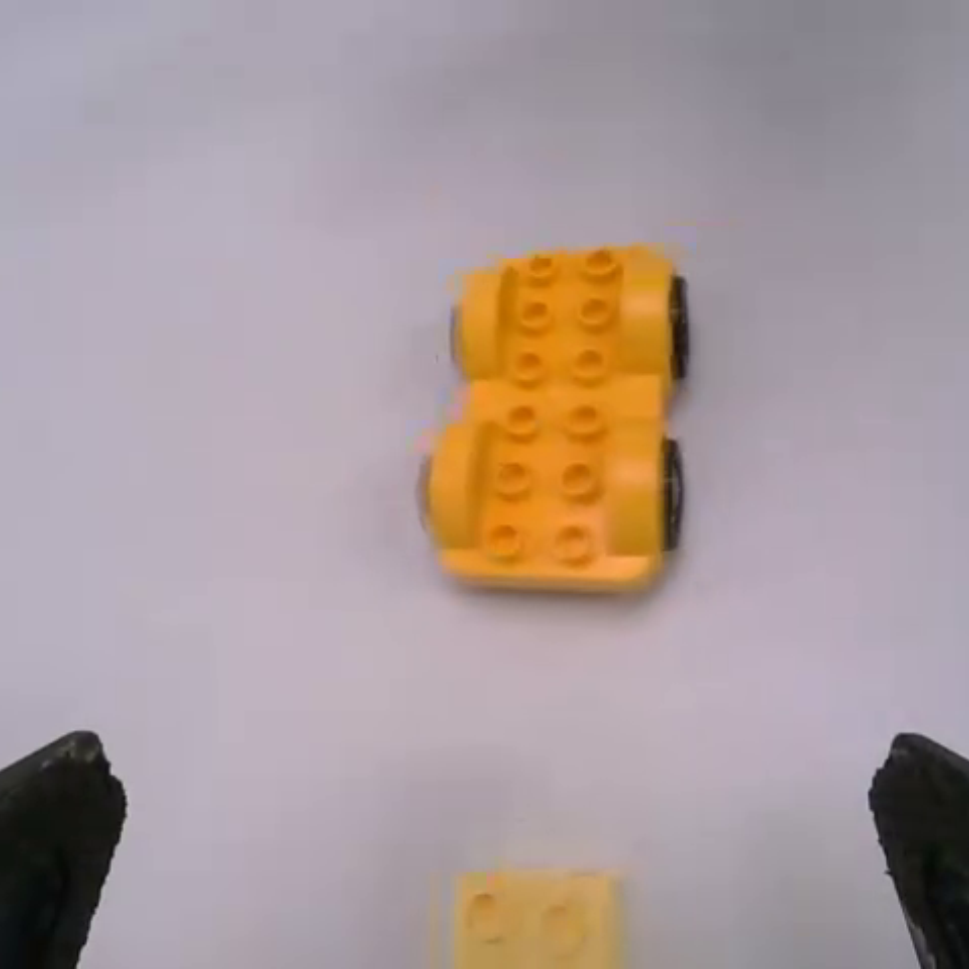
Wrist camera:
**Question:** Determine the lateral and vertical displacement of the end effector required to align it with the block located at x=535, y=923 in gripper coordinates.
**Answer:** right by 9mm and down by 69mm

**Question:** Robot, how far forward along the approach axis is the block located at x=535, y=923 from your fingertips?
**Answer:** 29mm

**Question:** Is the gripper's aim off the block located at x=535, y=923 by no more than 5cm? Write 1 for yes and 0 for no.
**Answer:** 0

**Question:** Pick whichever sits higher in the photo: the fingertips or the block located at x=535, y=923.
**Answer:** the fingertips

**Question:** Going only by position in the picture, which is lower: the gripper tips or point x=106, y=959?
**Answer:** point x=106, y=959

